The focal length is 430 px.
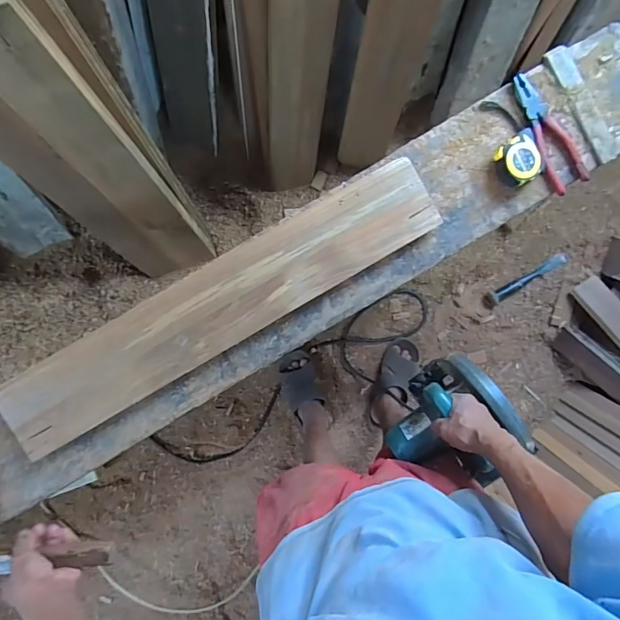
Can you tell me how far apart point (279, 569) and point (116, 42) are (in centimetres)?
81.2

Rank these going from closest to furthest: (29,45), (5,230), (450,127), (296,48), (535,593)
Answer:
(535,593), (29,45), (450,127), (296,48), (5,230)

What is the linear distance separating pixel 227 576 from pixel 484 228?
1.176 meters

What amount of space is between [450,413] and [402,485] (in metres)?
0.137

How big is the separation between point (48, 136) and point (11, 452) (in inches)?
18.60

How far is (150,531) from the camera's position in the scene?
4.068 ft

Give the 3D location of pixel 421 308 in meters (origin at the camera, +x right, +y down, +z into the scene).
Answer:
(0.331, -0.002, 1.265)

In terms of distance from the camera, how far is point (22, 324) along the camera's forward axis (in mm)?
976

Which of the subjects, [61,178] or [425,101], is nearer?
[61,178]

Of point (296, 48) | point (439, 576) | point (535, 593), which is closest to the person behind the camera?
point (535, 593)

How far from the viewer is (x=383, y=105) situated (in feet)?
3.091

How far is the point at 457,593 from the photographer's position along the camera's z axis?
298mm

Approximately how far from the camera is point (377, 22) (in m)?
0.745

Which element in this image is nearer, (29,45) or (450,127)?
(29,45)

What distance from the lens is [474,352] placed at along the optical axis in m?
1.269

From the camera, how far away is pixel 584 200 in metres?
1.181

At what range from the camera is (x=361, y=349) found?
4.157ft

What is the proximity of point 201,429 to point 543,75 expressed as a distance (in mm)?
1132

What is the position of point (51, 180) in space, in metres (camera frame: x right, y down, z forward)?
(-0.455, -0.227, 0.772)

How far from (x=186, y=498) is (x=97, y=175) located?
0.930 meters

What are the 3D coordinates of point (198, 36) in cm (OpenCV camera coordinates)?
(-19.7, -48.2, 77.6)

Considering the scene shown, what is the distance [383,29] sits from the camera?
2.473ft

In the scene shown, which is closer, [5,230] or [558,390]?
[5,230]
